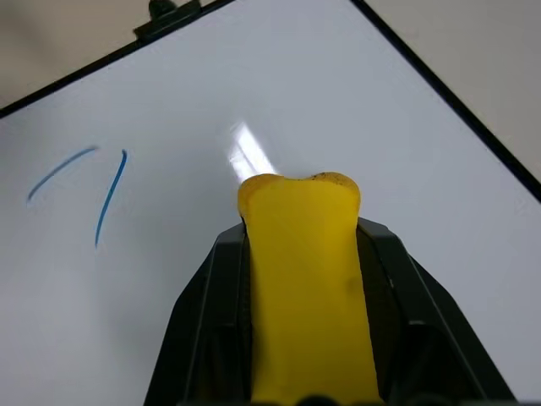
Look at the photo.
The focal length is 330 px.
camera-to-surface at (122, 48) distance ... 16.0 centimetres
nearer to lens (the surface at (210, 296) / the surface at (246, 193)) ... the surface at (210, 296)
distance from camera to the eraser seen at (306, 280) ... 8.3 centimetres
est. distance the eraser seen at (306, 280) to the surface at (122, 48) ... 14.5 centimetres
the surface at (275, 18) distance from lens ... 15.3 centimetres
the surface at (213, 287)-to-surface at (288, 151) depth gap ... 6.3 centimetres
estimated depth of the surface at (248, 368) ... 7.1 centimetres
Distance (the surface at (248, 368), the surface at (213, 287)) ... 1.9 centimetres
